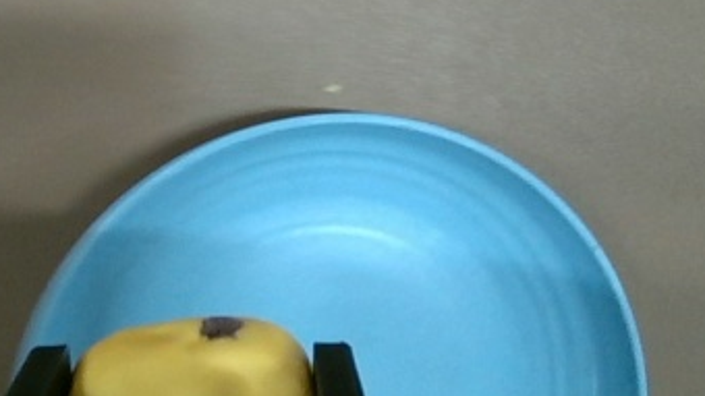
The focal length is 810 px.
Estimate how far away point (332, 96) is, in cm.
25.8
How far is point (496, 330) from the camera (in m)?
0.258
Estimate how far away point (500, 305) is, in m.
0.257
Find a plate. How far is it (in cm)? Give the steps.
Position in the image: (388, 235)
Edges: (112, 207), (642, 352)
Size in pixels = √((642 − 112)² + (352 − 207)²) = 549 px
Real size ≈ 16.6 cm
Depth = focal length × real size / size in pixels = 810 × 16.6 / 549 = 24.5 cm
